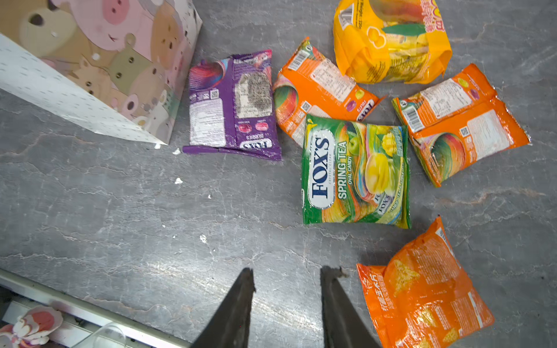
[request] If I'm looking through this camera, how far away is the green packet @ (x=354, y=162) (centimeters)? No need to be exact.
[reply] 26 cm
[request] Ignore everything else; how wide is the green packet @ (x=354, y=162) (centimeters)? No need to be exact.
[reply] 15 cm
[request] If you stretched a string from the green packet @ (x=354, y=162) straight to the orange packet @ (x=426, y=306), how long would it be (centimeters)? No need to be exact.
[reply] 18 cm
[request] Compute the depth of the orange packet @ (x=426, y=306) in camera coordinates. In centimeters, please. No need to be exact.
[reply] 23 cm
